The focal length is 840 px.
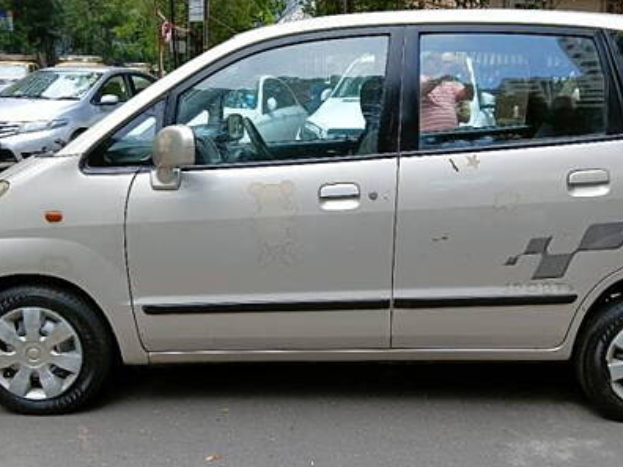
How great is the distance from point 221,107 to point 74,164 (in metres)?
0.75

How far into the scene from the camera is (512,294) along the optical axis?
3.95 metres

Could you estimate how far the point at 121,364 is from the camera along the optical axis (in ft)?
15.5

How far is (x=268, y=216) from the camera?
12.8 ft

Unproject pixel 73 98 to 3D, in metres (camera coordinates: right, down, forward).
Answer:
(-3.79, -2.14, 13.54)

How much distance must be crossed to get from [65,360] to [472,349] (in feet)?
6.55

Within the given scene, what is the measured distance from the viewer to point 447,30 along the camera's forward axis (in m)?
4.02

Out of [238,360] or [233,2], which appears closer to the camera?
[238,360]

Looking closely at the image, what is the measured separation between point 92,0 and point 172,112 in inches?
1721

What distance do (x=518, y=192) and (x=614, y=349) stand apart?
0.92 m

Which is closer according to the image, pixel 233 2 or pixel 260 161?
pixel 260 161

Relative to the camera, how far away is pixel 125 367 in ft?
15.8

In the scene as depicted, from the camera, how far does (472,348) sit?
13.4ft

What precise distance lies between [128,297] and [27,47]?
4903 centimetres

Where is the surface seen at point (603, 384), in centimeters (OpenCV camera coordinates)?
(142, 73, 402)

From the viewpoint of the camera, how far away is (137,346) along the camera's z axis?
162 inches

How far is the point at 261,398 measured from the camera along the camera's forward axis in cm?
435

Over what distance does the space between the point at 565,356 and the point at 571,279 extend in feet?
1.40

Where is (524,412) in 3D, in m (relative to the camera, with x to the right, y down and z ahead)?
(1.08, 0.91, 4.20)

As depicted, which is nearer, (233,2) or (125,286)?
(125,286)

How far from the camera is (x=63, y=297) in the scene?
4050 millimetres
